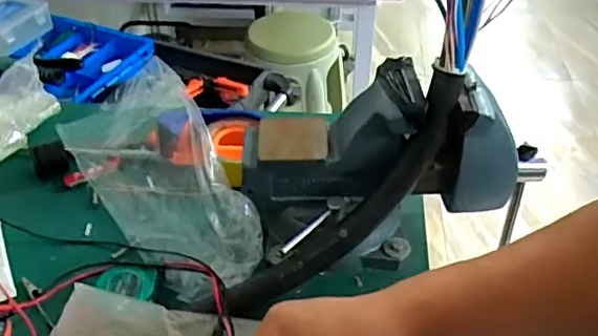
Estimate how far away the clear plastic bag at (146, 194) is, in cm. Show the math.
Edge pixels: (113, 96), (238, 283)
Actual span ≈ 27.7 cm
Span in pixels = sqrt((238 - 113)^2 + (283 - 96)^2) = 225 px
Focal length ≈ 590 px
Distance from the camera = focal length * actual span / span in pixels = 590 * 27.7 / 225 = 72.6 cm
